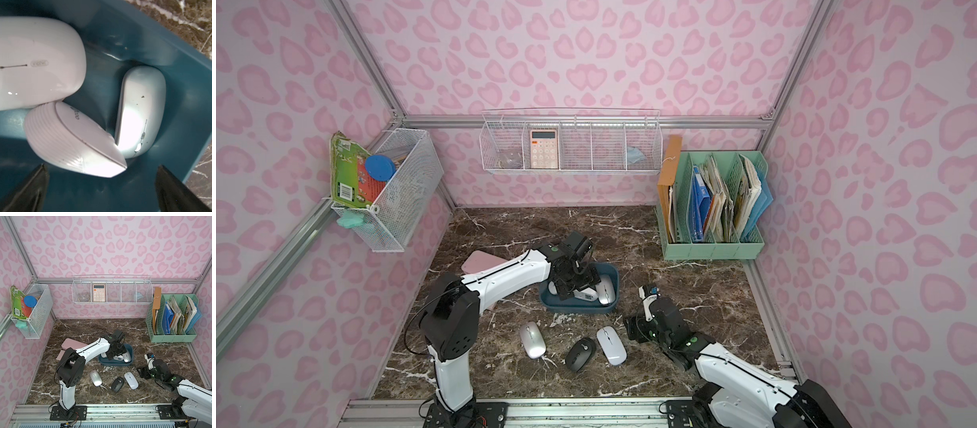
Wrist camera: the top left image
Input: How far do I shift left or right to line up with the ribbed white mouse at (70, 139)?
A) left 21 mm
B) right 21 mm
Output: A
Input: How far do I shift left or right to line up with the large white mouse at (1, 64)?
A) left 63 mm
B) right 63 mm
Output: A
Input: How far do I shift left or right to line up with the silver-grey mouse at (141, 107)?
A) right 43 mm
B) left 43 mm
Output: A
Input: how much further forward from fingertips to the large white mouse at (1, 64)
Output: 20 mm.
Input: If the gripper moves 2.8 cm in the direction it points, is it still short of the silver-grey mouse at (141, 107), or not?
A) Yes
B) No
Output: A
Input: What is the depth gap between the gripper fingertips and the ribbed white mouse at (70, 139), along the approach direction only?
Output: 6 mm.
